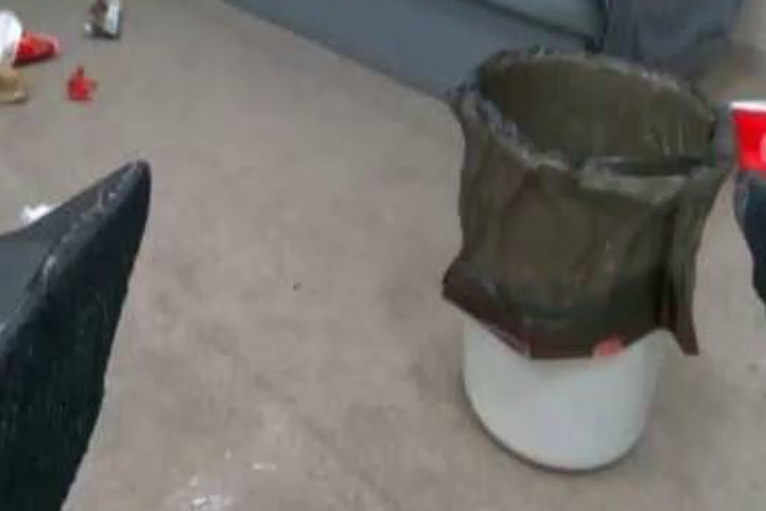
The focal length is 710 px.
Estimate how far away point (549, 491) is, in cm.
65.0
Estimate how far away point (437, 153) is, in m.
1.180
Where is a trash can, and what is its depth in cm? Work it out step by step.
Pixel: (602, 307)
Endpoints: (458, 256), (696, 264)
Size in the image = √((696 − 458)² + (264 − 256)²) = 238 px
Physical size ≈ 20.1 cm
Depth = focal length × physical size ÷ size in the image = 710 × 20.1 ÷ 238 = 60.0 cm
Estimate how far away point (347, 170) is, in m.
1.118
